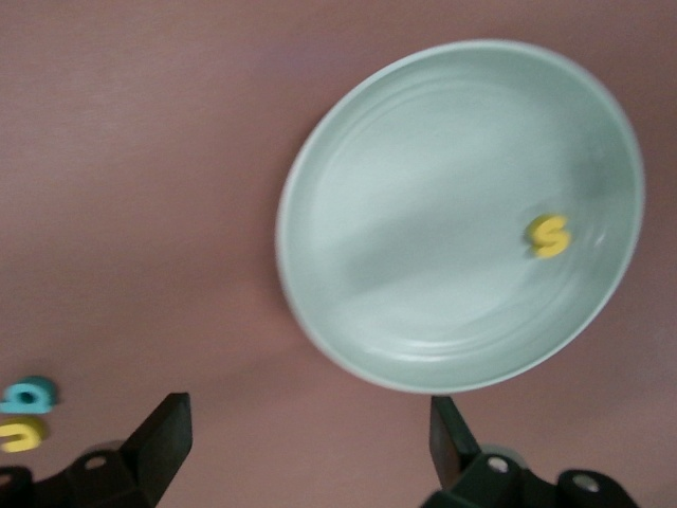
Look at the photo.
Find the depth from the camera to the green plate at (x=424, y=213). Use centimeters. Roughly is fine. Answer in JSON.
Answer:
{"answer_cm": 24}
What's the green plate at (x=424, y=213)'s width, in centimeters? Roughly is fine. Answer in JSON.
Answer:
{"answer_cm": 20}
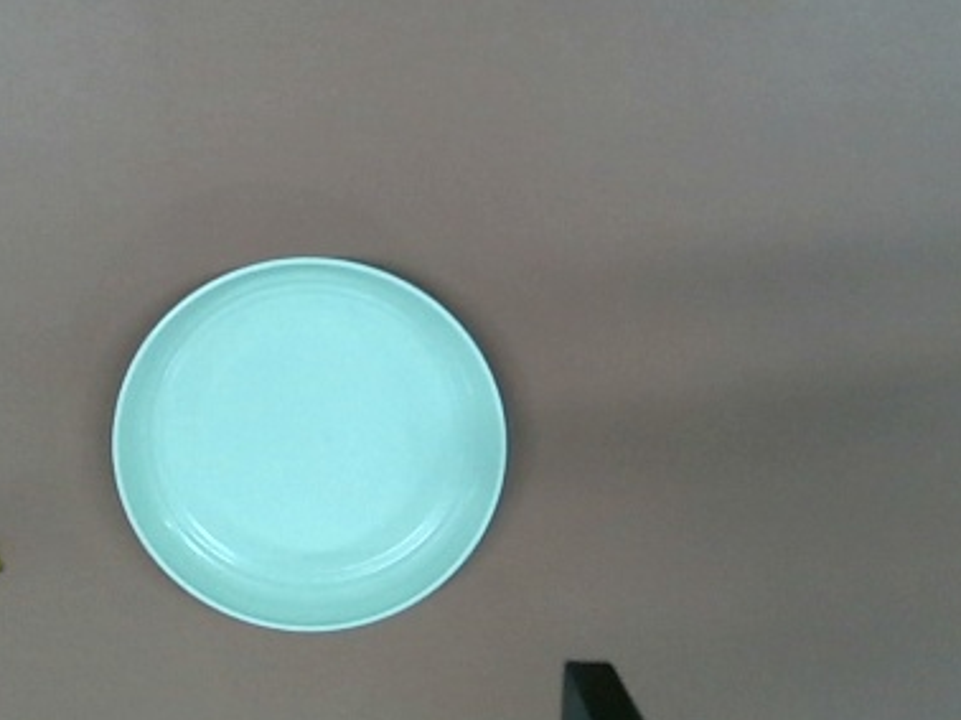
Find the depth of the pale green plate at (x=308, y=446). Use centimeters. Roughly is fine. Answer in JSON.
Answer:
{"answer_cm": 52}
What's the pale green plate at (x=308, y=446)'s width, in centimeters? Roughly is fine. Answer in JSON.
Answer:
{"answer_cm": 20}
